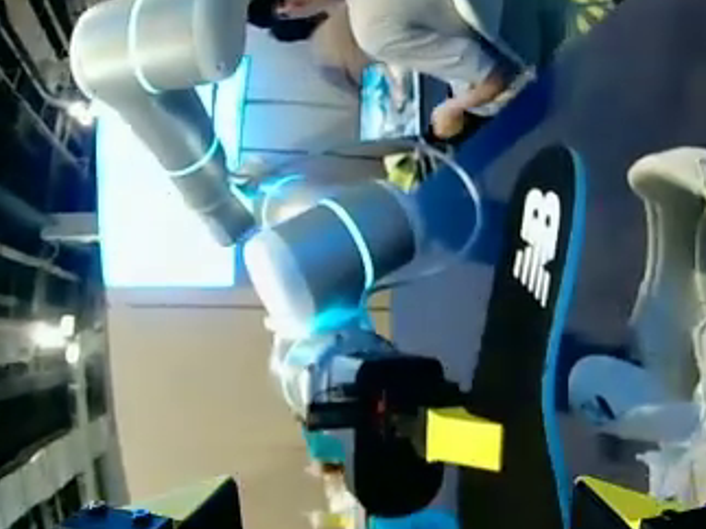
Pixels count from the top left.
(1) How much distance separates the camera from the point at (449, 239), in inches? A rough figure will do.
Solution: 32 inches
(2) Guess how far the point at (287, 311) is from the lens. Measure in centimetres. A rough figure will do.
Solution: 43 centimetres
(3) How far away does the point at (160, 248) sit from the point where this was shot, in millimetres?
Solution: 1976 millimetres
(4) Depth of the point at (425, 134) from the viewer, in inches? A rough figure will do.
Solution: 60 inches
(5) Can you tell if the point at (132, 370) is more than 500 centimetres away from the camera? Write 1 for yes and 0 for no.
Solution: 0
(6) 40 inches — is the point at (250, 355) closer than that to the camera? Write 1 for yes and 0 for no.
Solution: 0
